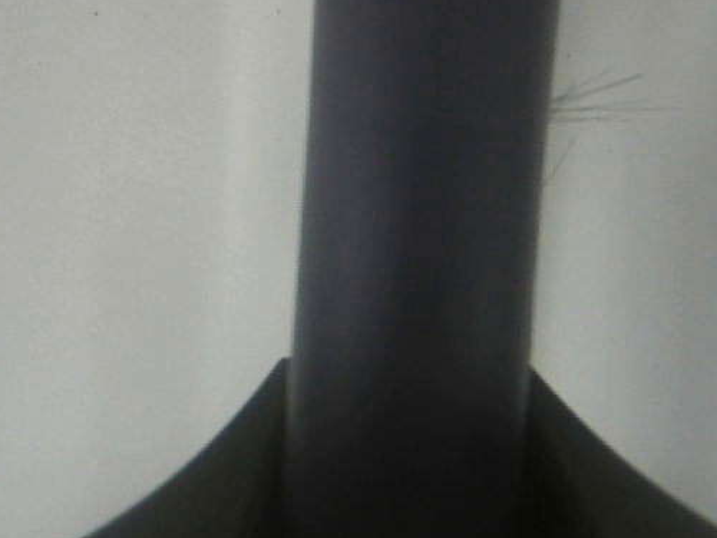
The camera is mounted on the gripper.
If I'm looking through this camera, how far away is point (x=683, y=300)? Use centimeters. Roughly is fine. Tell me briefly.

Somewhere near 25 centimeters.

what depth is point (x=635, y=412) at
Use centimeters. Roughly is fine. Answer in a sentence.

Point (x=635, y=412) sits about 26 centimeters away.

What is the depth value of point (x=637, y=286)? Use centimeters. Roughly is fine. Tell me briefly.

25 centimeters, roughly.

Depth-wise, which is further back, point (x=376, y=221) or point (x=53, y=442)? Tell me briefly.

Looks like point (x=53, y=442).

